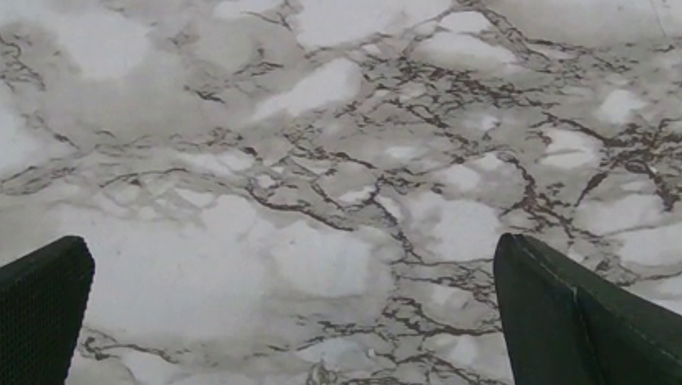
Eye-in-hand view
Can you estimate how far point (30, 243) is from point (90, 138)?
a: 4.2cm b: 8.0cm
a: 4.2cm
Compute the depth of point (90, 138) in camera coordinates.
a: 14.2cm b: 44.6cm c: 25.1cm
c: 25.1cm
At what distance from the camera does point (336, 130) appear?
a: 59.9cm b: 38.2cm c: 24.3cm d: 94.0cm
c: 24.3cm
